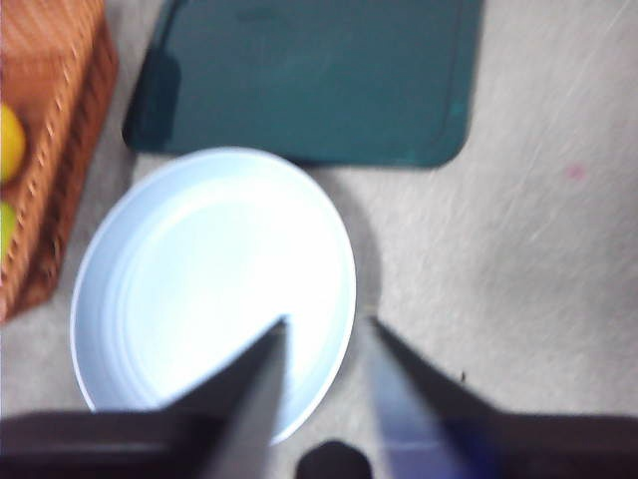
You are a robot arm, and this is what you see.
closest to cam between the surface at 304,376 and the surface at 228,402?
surface at 228,402
The basket near 72,150: how much farther than the surface at 324,282 in centimeters?
4.5
What distance separates the surface at 226,240 from the camera in centimeters?
31.8
how far away is the surface at 303,313 from the camera in this shot
(Unit: centimeters)
28.7
I need the actual distance from the surface at 303,313 to the basket near 72,150, not the on-screen one. (Unit: centimeters)
21.2
Less than 10 cm from the camera: is that where the surface at 15,218 is?
No
Report the depth value at the surface at 246,115. (Unit: centimeters)
33.6
